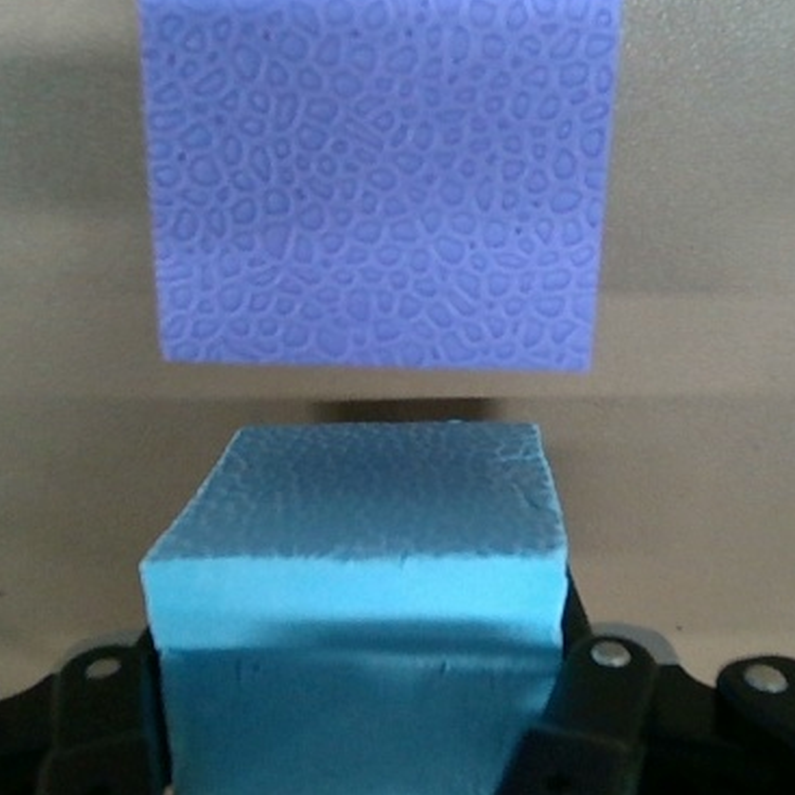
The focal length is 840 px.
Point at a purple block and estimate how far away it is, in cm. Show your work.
Position in the image: (382, 83)
Endpoints: (149, 131), (608, 143)
Apparent size = √((608 − 149)² + (143 − 131)²) = 459 px
Physical size ≈ 5.9 cm
Depth = focal length × physical size ÷ apparent size = 840 × 5.9 ÷ 459 = 10.8 cm
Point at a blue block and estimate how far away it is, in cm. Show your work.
Position in the image: (358, 581)
Endpoints: (150, 613), (562, 613)
Apparent size = 562 − 150 = 412 px
Physical size ≈ 5.5 cm
Depth = focal length × physical size ÷ apparent size = 840 × 5.5 ÷ 412 = 11.2 cm
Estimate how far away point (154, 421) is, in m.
0.183
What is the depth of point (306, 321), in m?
0.115
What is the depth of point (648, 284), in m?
0.173
